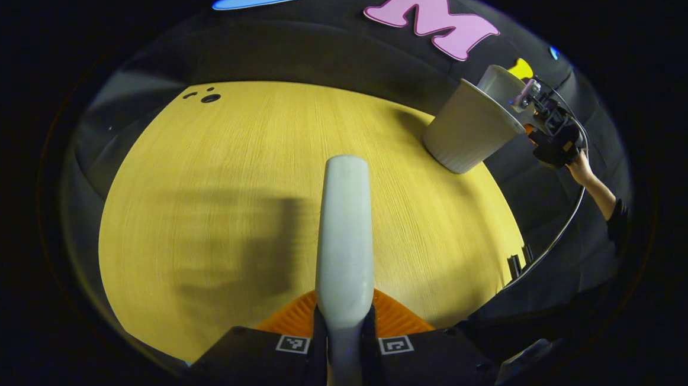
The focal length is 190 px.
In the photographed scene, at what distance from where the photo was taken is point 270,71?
39.6cm

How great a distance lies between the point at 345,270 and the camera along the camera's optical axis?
10.6cm

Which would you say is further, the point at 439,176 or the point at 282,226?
the point at 439,176

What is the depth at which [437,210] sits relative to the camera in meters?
0.345

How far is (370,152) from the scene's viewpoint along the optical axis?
0.372 m

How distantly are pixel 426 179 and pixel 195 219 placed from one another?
42.8 centimetres

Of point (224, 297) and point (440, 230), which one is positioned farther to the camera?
point (440, 230)

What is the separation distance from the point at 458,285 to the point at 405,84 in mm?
639

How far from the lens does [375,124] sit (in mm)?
443

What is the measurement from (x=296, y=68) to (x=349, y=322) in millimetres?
593

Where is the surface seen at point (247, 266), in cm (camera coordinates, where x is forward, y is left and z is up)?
(18.9, 11.6, -9.8)

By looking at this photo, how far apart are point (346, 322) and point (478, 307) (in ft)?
1.183

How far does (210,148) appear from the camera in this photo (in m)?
0.260

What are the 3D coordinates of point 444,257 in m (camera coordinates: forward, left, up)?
(0.286, -0.182, -0.128)

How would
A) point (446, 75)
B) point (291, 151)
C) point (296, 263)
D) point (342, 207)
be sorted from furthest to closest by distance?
point (446, 75), point (291, 151), point (296, 263), point (342, 207)

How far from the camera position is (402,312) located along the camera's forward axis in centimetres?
9.3

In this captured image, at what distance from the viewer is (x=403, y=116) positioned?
53.8 centimetres
